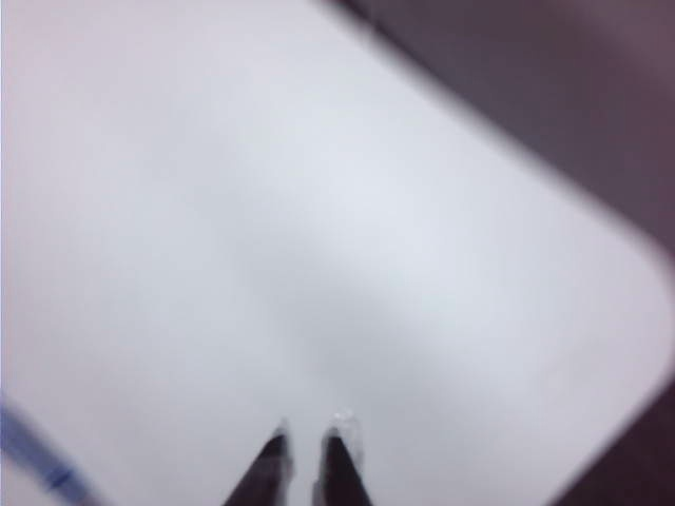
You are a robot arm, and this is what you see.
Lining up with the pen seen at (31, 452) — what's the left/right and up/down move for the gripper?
Left by 14.4 centimeters / down by 12.3 centimeters.
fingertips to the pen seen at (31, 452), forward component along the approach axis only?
Roughly 8.2 centimeters.
